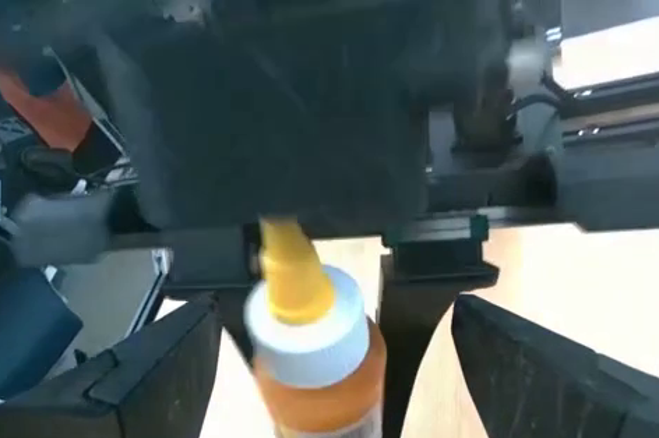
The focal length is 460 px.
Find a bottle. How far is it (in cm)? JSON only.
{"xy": [320, 353], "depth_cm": 9.6}
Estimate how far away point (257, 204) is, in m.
0.074
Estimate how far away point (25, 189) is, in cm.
65.6
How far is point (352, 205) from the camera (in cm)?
7.2
